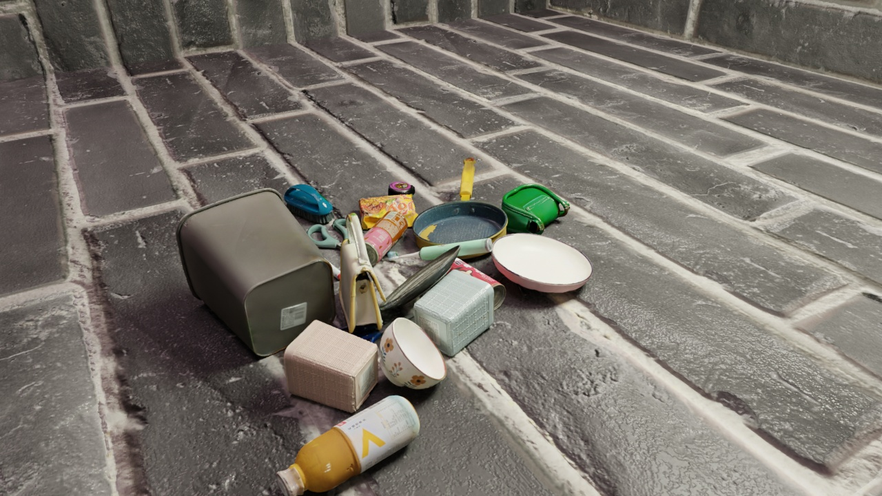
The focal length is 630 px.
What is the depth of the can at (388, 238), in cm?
128.6
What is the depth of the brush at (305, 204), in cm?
141.7
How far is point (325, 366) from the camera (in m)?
0.88
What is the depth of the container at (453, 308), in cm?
103.6
